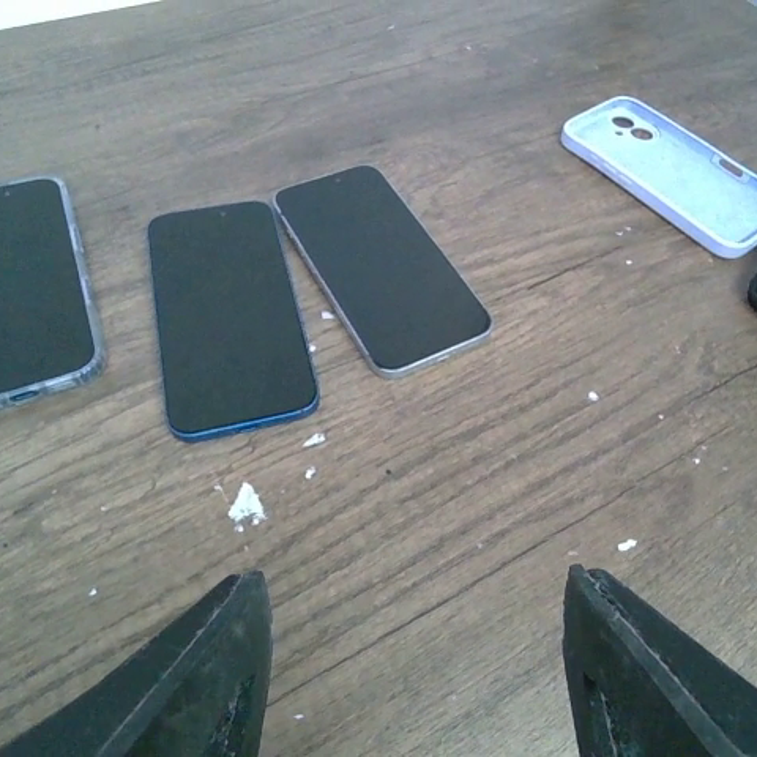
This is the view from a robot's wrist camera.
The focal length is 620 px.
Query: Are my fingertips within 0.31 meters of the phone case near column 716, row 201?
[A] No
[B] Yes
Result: A
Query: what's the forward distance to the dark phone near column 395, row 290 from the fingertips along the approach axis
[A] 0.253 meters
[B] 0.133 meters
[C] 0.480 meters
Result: A
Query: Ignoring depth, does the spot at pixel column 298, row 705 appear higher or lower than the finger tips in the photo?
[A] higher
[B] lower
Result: B
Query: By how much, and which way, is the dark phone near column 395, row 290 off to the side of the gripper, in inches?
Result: 0.4 inches left.
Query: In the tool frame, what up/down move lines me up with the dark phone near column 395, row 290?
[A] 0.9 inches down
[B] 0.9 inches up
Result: A
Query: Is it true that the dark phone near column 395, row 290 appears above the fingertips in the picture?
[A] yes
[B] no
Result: A
